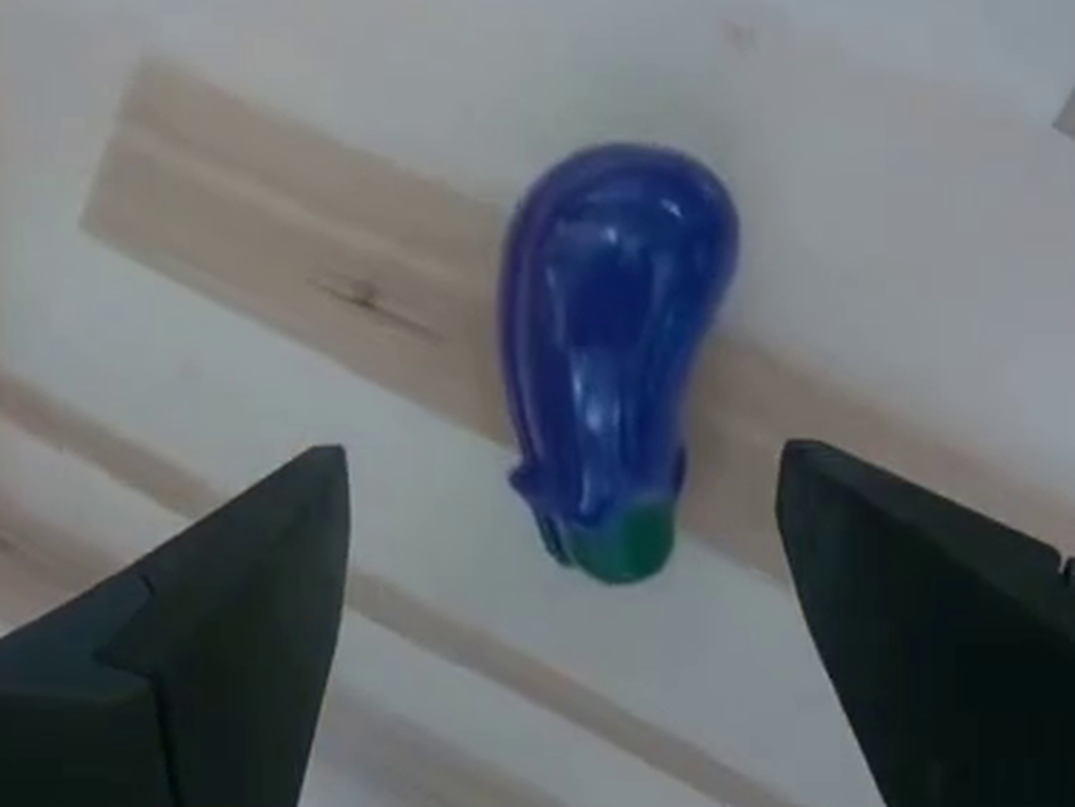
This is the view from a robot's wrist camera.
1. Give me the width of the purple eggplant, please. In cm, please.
3.0 cm
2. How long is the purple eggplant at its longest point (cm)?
6.9 cm
